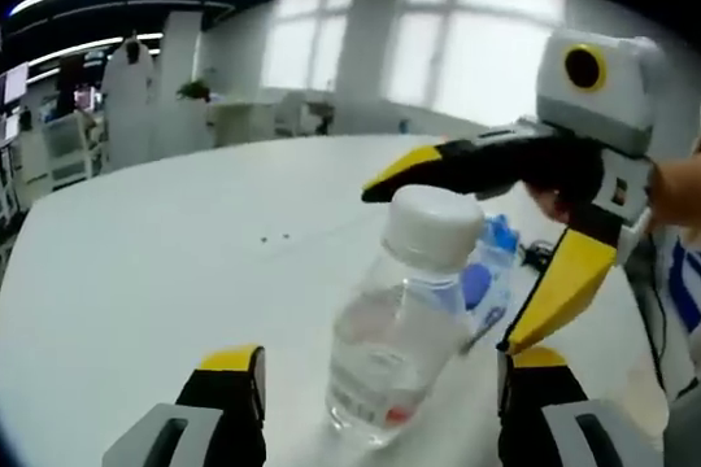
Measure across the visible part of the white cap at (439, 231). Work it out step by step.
Actual span ≈ 3.0 cm
Edges: (388, 217), (476, 242)
Apparent span = √((476 - 388)² + (242 - 217)²) = 91 px
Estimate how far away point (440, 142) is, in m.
1.659
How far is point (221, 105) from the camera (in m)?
2.407
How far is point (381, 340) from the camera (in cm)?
9.7
